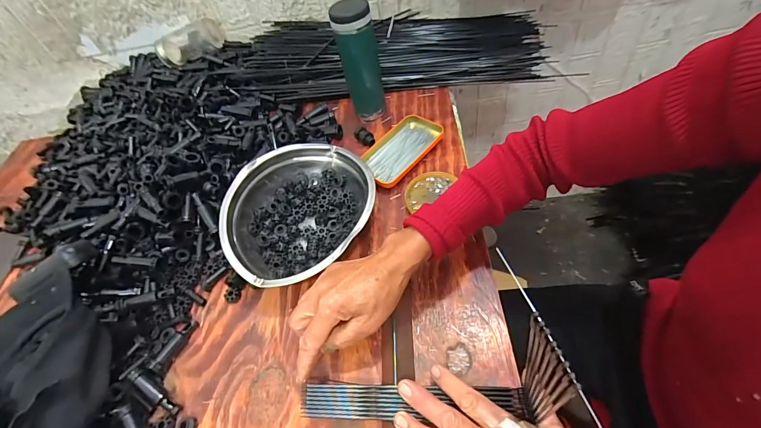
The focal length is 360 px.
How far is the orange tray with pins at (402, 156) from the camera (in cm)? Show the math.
Opposite edges: (377, 184), (440, 125)
Physical span: about 13.5 cm
Span in the image = sqrt((440 - 377)^2 + (184 - 125)^2) = 86 px
Distance = focal length * physical span / span in the image = 360 * 13.5 / 86 = 56.5 cm
